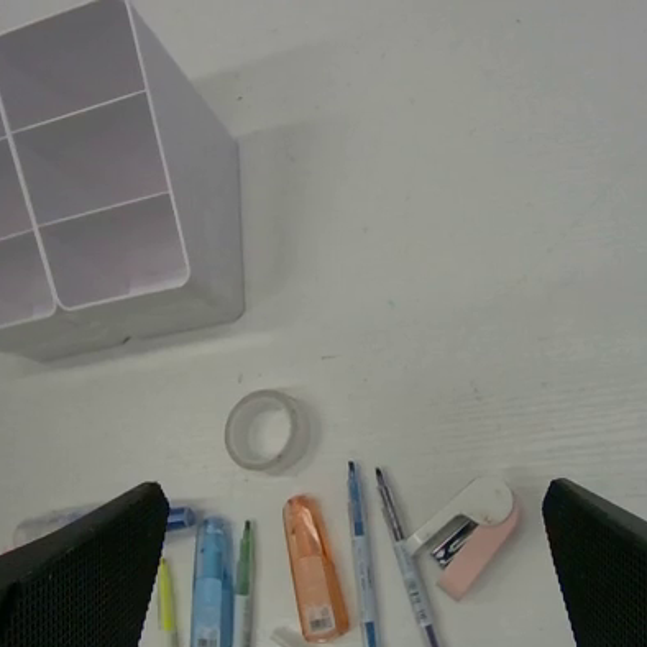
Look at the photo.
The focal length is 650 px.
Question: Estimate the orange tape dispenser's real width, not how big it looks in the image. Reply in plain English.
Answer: Approximately 1.0 inches.

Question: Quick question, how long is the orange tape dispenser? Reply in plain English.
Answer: I'd guess 3.4 inches.

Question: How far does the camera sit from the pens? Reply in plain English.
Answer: Close to 14.5 inches.

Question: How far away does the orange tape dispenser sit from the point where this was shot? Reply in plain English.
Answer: It's roughly 14.8 inches from the lens.

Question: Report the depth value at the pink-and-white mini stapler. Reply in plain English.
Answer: Somewhere near 13.5 inches.

